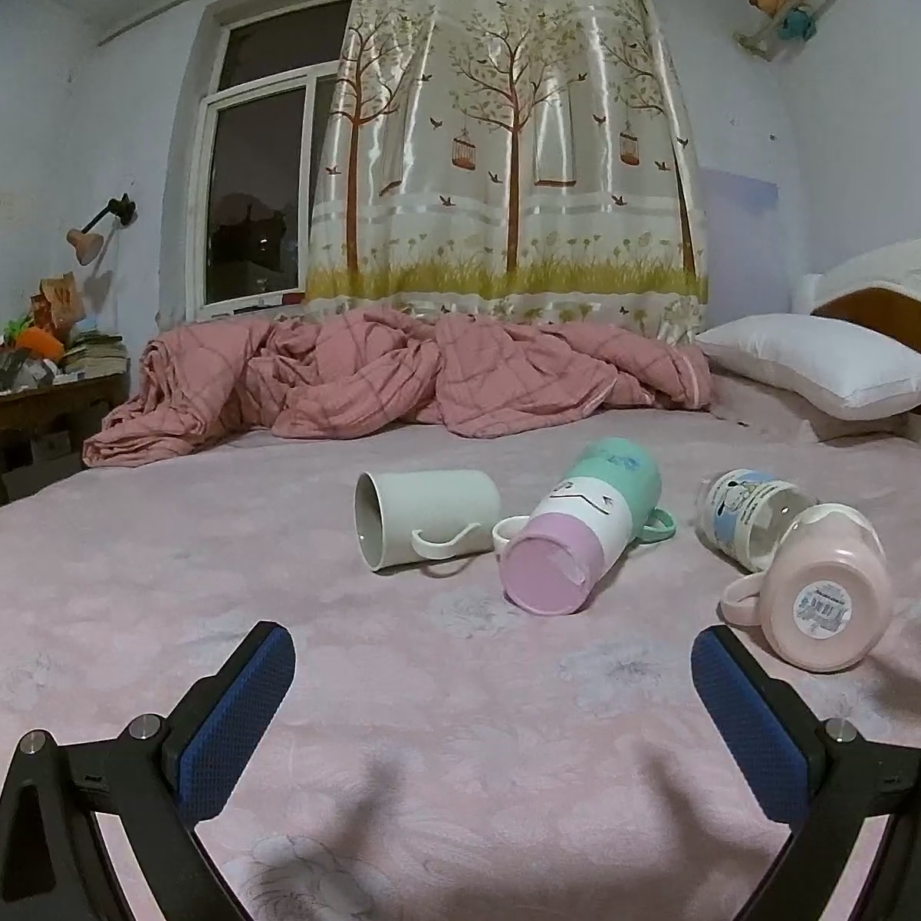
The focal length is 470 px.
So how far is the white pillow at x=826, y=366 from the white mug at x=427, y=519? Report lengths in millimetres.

858 millimetres.

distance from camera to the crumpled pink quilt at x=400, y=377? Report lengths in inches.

39.8 inches.

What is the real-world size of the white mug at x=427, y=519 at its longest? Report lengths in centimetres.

13.0 centimetres.

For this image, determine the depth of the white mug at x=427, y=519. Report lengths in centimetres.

36.8 centimetres.

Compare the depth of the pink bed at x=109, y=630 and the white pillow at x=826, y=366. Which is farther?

The white pillow.

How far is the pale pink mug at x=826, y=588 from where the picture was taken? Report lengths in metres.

0.201 metres.

